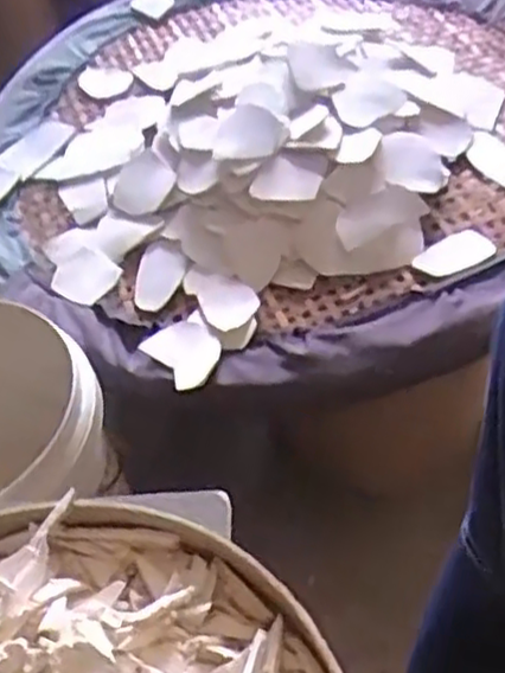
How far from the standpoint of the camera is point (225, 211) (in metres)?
0.93

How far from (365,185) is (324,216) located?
2.32 inches

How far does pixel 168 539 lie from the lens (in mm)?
420

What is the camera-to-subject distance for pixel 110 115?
1.14 metres

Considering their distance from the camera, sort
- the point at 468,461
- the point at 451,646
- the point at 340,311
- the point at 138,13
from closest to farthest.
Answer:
the point at 451,646
the point at 340,311
the point at 468,461
the point at 138,13

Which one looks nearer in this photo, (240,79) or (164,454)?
(164,454)

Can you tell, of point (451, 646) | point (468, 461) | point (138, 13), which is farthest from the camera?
point (138, 13)

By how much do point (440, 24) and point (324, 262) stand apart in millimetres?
437

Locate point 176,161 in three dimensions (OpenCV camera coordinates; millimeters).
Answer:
(-90, -204, 986)

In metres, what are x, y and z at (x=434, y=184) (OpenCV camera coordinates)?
(0.199, -0.165, 0.905)

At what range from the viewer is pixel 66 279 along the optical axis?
96.1 centimetres

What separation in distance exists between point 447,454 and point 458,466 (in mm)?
26

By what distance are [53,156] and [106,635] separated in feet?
2.72

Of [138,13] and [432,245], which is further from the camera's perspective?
[138,13]

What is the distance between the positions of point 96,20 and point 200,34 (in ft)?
0.53

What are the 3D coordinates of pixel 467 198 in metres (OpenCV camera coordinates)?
(0.239, -0.152, 0.917)

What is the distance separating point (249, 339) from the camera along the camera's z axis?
0.86 metres

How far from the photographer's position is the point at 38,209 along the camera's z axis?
1065 millimetres

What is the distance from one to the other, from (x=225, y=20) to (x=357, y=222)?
1.826 ft

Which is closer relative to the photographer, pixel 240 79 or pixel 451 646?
pixel 451 646

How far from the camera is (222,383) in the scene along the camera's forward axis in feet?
2.71

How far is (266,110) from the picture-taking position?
3.162ft

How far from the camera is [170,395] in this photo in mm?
850
